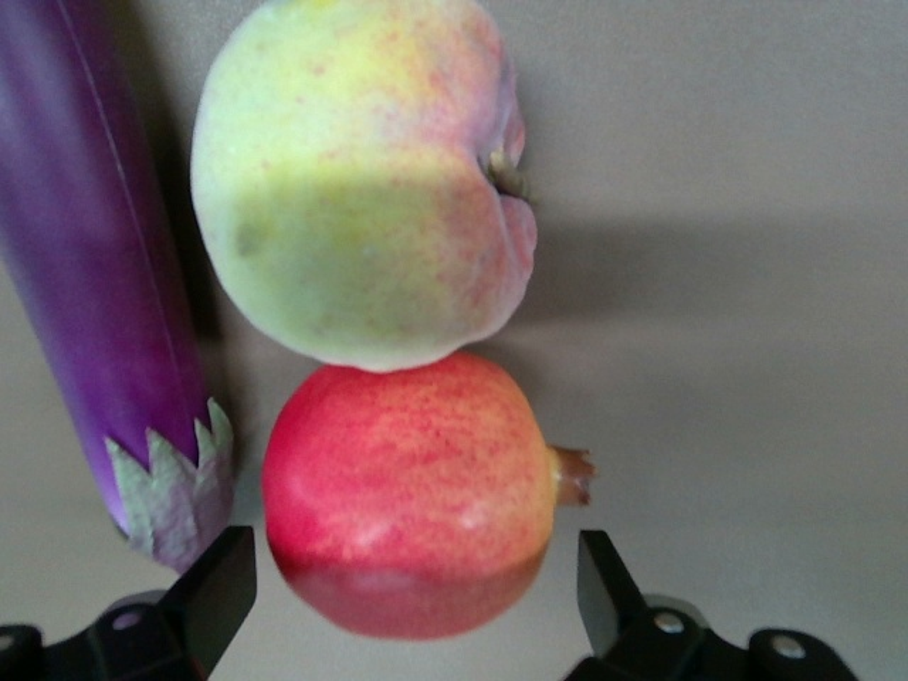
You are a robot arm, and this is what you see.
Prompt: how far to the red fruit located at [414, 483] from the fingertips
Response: The gap between the jaw tips and the red fruit located at [414, 483] is about 2.1 inches.

